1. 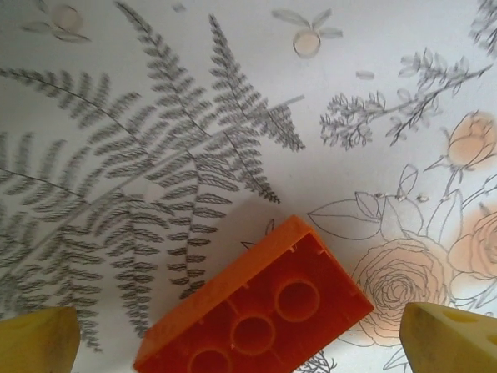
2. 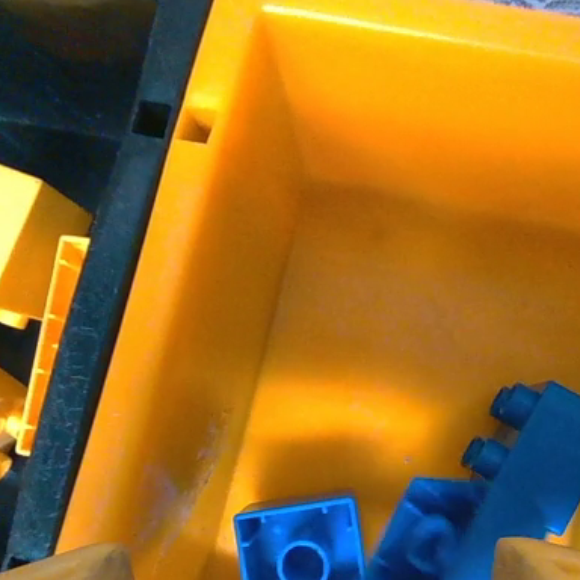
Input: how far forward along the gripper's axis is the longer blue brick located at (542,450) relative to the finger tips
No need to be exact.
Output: 2 inches.
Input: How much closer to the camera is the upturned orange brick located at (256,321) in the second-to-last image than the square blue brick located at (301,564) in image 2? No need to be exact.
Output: 2 inches.
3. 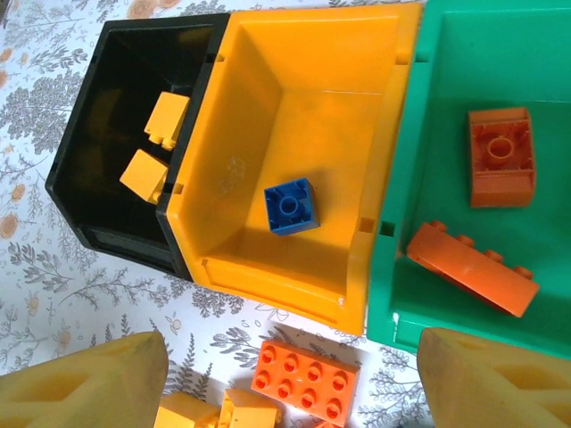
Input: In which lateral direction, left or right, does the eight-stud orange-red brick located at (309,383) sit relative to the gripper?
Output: Right.
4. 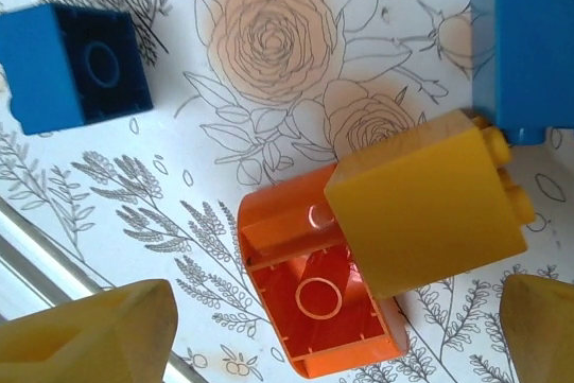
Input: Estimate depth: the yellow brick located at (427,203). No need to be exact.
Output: 4 inches.
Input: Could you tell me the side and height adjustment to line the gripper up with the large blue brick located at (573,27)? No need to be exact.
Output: Right by 2 inches; up by 2 inches.
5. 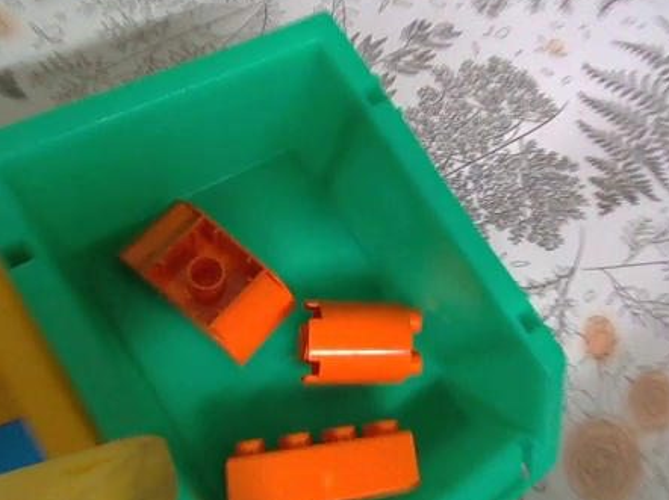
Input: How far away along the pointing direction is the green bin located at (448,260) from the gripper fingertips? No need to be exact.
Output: 4 inches.
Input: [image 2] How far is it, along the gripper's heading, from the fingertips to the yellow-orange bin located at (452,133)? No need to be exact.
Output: 3 inches.
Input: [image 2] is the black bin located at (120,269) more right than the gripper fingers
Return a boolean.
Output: False
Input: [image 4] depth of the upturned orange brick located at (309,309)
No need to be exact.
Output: 5 inches.
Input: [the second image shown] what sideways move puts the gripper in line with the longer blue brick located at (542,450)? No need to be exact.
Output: Right by 2 inches.
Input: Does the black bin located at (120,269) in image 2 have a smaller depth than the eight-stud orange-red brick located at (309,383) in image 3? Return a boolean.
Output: True
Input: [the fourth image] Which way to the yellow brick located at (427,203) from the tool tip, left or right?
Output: Right.
